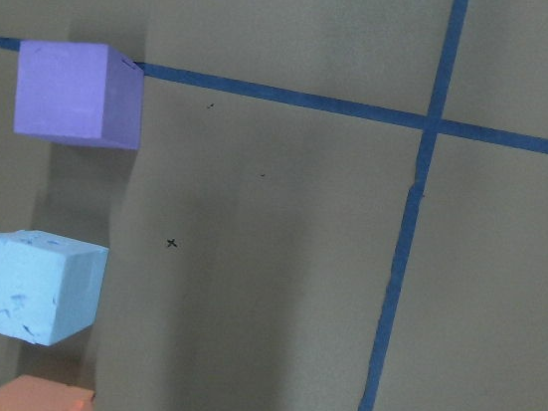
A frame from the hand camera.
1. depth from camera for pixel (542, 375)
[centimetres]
31.6
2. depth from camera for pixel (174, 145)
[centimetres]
34.1
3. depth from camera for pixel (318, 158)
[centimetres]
33.0
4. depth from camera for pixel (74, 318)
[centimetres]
31.7
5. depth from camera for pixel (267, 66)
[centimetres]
33.4
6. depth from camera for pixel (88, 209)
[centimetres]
34.9
